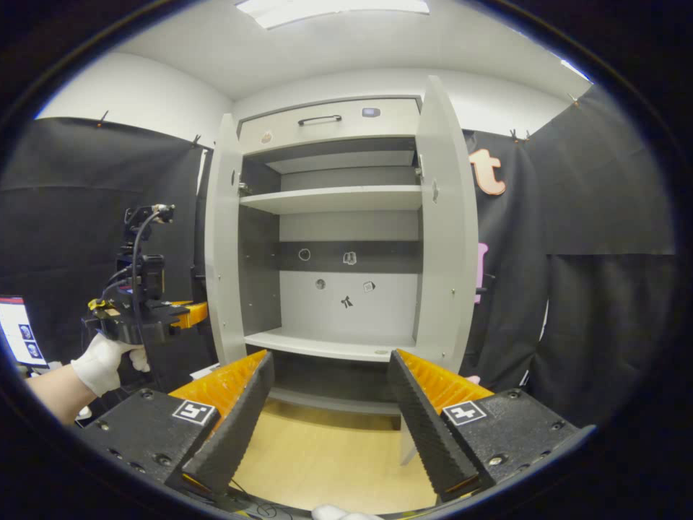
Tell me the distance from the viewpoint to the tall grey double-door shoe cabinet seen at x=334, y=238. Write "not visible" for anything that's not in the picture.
85.0 cm

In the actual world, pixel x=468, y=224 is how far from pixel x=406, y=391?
20.1 cm

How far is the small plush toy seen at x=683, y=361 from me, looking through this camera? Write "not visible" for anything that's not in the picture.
not visible

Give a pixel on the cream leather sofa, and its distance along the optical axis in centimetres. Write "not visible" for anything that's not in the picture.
not visible

